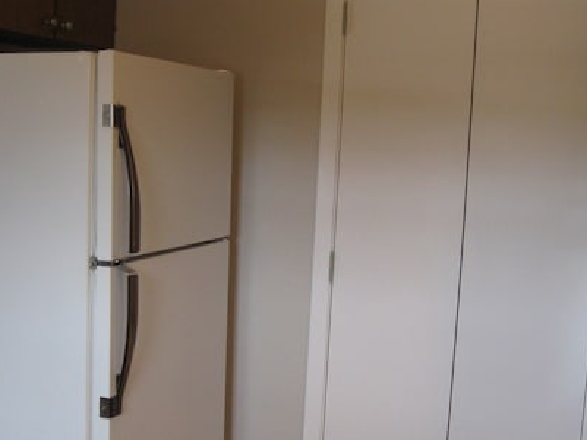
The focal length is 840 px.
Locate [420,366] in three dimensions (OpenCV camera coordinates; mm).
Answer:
(403, 464, 2678)

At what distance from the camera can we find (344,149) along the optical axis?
2.69 m

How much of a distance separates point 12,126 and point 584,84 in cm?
163

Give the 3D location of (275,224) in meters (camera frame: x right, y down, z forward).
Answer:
(-0.06, 0.01, 2.77)

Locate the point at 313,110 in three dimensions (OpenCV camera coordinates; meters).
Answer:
(0.06, -0.35, 2.72)

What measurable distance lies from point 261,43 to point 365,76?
14.2 inches

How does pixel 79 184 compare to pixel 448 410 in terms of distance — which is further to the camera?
pixel 448 410

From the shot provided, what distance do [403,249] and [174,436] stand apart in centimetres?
91

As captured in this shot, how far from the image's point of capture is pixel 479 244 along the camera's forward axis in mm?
2622

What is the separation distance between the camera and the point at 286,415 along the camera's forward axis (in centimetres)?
280

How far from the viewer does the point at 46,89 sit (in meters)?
1.99

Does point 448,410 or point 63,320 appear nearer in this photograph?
point 63,320

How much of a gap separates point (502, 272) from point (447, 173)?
0.35 meters

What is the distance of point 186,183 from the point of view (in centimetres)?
234

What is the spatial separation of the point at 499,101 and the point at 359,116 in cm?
43

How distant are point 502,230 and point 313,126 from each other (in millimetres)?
673

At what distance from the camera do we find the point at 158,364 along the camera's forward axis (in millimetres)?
2265

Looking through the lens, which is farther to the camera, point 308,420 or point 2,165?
point 308,420

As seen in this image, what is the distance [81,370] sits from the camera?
6.66ft

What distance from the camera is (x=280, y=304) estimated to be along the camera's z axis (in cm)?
278

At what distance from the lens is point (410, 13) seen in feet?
8.62
